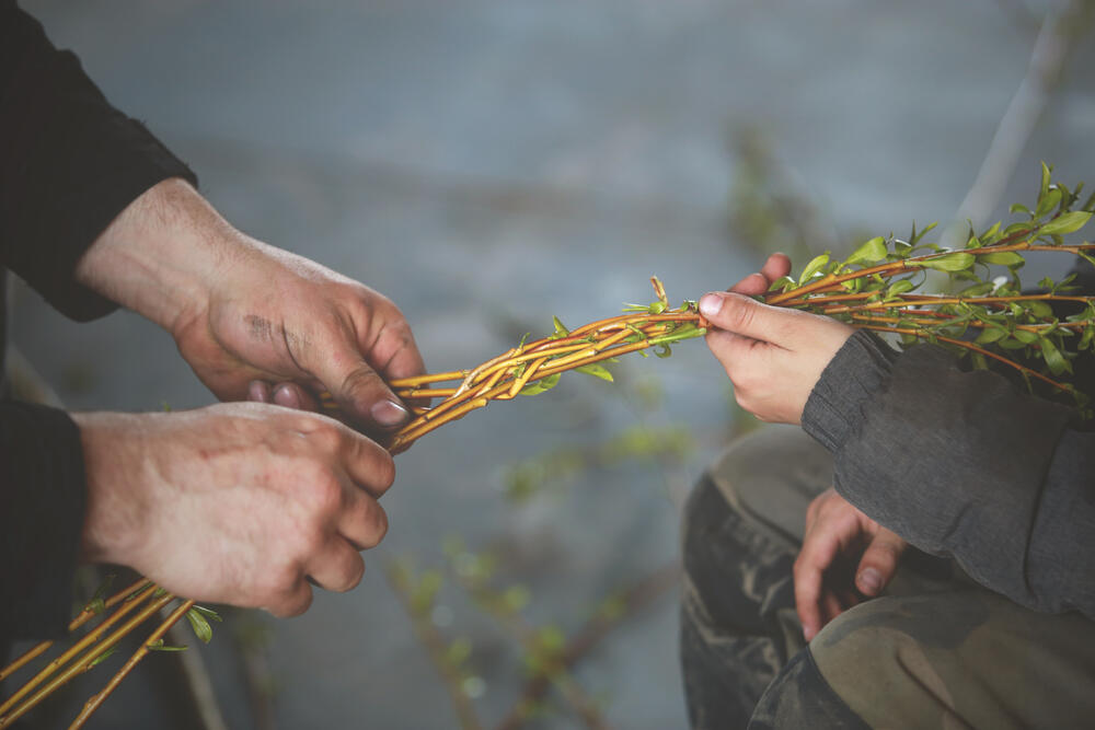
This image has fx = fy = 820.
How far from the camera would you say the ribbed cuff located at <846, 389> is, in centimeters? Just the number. 39.5
